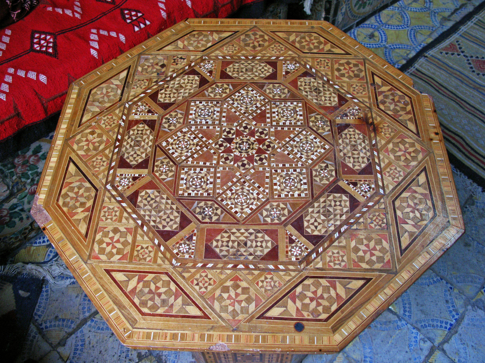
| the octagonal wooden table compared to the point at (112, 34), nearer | the octagonal wooden table |
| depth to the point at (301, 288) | 549 mm |
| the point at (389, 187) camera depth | 603 mm |
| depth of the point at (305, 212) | 589 mm |
